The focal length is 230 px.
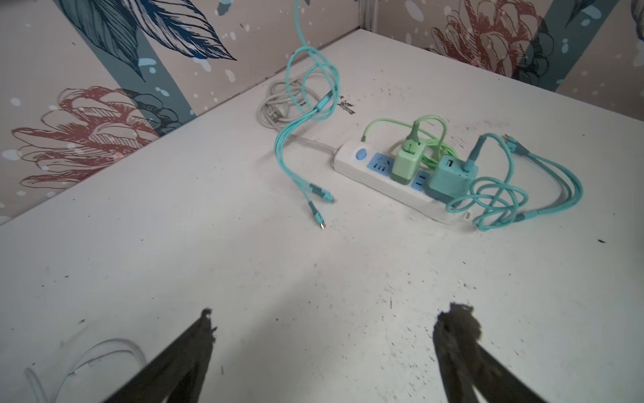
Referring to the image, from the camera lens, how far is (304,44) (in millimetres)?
620

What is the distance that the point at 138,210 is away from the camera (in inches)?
14.16

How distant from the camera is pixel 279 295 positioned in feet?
0.88

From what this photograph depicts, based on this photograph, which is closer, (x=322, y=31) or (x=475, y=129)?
(x=475, y=129)

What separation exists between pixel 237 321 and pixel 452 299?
0.24m

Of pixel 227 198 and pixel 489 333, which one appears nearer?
pixel 489 333

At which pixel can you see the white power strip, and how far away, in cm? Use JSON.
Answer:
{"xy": [348, 164], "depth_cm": 33.9}

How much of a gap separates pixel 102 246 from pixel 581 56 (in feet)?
2.87

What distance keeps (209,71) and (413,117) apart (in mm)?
446

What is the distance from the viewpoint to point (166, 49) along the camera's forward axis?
1.432ft

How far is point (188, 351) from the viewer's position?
78mm

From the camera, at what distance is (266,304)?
0.865 feet

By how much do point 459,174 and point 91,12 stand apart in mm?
579

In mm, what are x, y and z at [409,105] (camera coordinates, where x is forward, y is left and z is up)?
(444, -174, 167)

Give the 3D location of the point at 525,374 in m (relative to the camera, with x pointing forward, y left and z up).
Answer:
(0.209, -0.189, -0.153)

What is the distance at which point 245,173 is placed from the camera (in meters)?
0.38

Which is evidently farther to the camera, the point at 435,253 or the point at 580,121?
the point at 580,121

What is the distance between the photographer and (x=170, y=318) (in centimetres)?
26.5

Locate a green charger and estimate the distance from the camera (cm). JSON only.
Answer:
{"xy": [408, 164], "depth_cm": 27.7}
